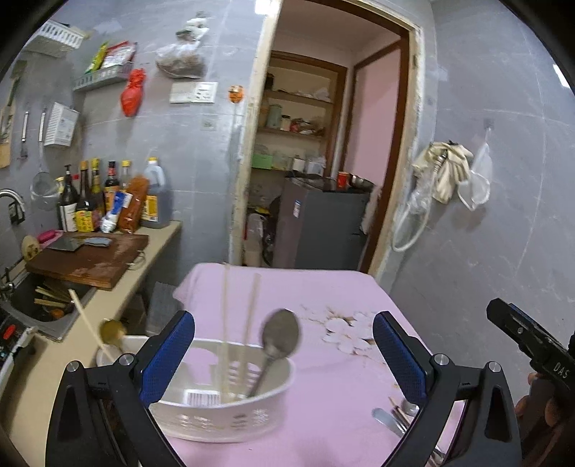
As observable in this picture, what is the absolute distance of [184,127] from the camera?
65.5 cm

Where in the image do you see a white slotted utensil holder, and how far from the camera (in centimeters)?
(222, 413), 14.6 centimeters

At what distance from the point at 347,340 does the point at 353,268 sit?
3.910 ft

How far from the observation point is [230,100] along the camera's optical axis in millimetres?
647

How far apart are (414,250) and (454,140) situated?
0.575 m

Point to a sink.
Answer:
(24, 294)

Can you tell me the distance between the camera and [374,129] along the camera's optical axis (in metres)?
1.353

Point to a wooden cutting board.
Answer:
(89, 259)

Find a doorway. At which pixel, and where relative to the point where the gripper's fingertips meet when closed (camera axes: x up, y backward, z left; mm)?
(323, 144), offset (1107, -1899, -400)

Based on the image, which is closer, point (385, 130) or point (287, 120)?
point (385, 130)

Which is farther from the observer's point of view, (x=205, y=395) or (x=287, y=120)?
(x=287, y=120)

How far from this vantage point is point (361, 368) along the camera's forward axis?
0.322m

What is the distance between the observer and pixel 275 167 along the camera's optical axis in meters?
1.969

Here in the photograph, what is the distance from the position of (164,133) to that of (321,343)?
0.834m

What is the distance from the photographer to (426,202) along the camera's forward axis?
0.772 meters

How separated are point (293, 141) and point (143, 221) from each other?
5.745 ft

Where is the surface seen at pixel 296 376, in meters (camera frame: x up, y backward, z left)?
(-0.196, -0.303, -0.019)

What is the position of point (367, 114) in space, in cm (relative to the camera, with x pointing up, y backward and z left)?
(107.9, -142.2, -66.5)

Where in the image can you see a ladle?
[111,331]

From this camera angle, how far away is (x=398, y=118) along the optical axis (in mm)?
842

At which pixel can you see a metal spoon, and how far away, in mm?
(278, 341), 187 mm

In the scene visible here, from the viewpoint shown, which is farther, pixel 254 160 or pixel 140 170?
pixel 254 160

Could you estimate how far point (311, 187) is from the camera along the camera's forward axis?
1283 millimetres
